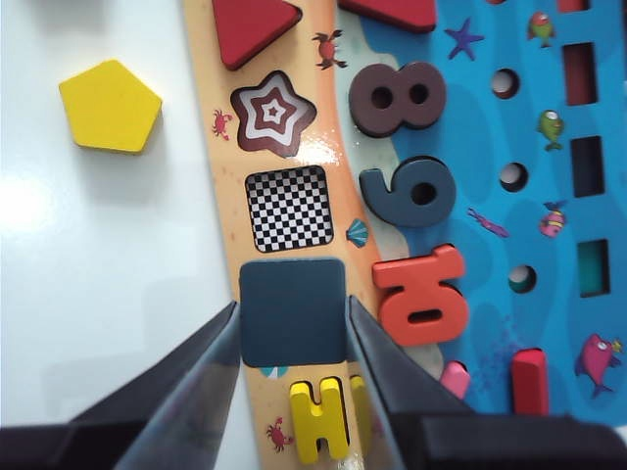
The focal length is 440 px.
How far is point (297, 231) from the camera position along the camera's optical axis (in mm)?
189

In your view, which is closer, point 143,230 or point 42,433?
point 42,433

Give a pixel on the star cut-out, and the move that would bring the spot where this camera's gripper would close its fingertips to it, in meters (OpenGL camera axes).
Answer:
(271, 113), offset (-0.012, 0.075, -0.050)

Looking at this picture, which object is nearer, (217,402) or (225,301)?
(217,402)

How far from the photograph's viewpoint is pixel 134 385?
9.4 cm

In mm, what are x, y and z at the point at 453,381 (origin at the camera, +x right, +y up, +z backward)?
(59, -65, -197)

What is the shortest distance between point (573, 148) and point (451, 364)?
107mm

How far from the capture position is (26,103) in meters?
0.17

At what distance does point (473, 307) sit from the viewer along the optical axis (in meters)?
0.20

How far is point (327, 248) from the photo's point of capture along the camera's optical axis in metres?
0.19

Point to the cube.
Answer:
(291, 328)

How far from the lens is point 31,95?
0.17 m

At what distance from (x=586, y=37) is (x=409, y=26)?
76 millimetres

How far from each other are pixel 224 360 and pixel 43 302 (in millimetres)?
100

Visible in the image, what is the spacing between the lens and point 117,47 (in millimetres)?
175

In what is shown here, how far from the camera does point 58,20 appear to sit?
0.556 feet

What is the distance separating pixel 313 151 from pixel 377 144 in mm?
27

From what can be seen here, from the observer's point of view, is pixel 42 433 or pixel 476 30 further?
pixel 476 30

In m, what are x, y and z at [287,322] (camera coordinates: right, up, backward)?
(-0.010, -0.026, -0.132)
